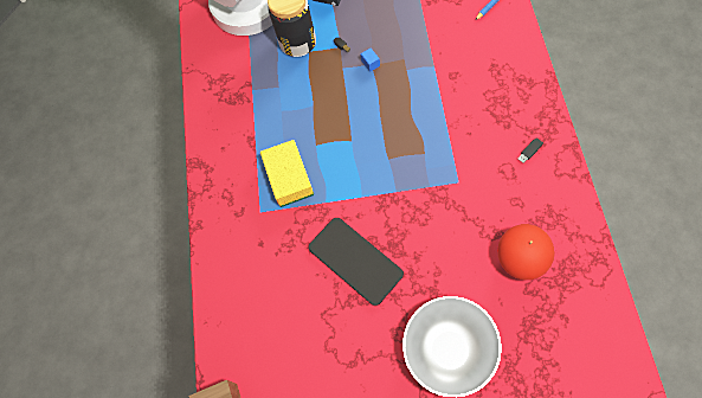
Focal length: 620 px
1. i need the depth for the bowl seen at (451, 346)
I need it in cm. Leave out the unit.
89.7
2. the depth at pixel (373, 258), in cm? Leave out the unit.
95.2
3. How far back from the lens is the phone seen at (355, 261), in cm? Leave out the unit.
95.4
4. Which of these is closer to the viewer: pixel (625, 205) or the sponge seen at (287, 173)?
sponge seen at (287, 173)
